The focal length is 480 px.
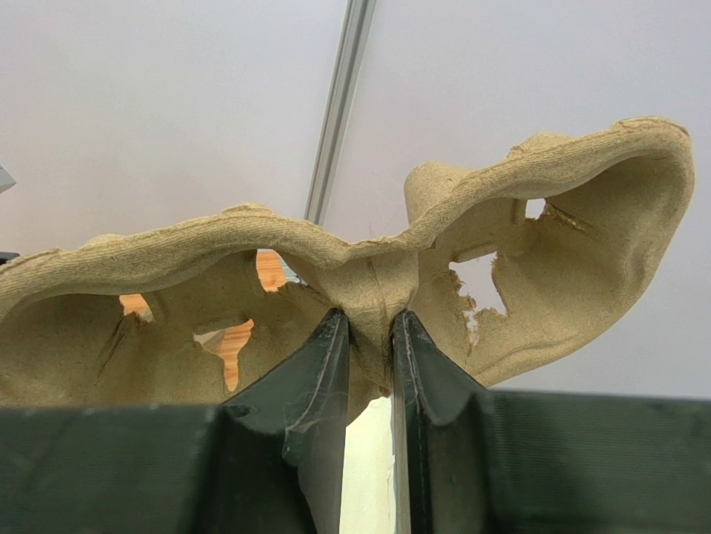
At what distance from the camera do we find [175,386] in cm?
16.0

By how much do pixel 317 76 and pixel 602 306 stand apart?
0.665 meters

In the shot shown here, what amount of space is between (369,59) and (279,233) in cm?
66.0

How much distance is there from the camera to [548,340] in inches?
7.01

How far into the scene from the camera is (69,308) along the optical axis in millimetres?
133

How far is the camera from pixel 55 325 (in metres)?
0.131

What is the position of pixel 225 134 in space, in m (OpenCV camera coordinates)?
(-0.204, -0.208, 0.756)

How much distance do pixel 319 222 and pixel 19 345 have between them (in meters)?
0.788

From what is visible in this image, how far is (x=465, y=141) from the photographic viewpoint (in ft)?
2.137

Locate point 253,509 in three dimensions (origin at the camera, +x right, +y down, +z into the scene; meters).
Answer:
(-0.010, 0.024, 0.048)

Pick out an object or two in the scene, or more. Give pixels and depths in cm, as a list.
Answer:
- pulp tray [179, 256]: 11.4 cm

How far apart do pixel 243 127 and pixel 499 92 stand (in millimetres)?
393

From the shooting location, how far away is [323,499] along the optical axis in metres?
0.076

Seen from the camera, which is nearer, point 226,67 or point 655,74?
point 655,74

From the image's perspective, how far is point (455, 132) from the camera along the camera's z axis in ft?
2.153

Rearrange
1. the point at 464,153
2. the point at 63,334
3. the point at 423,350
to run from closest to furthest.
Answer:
1. the point at 423,350
2. the point at 63,334
3. the point at 464,153

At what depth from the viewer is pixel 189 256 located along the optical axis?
11.5 cm

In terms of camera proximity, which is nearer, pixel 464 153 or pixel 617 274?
pixel 617 274
